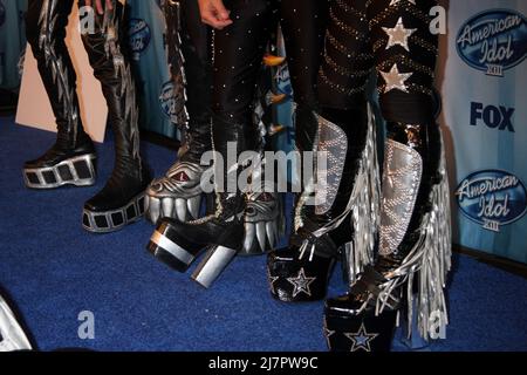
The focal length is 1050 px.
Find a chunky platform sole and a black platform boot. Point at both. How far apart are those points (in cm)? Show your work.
Chunky platform sole: pixel (189, 254), depth ≈ 287.2 cm
Black platform boot: pixel (333, 208), depth ≈ 269.0 cm
Difference in the image plane ≈ 40.5 cm
Depth difference = 287.2 − 269.0 = 18.2 cm
Total distance = √(difference in the image plane² + depth difference²) = √(40.5² + 18.2²) = 44.4 cm
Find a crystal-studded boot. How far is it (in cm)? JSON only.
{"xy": [399, 253], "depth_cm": 244.3}
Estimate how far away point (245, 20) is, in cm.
266.9
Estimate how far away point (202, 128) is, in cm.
316.1
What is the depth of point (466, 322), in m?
2.71
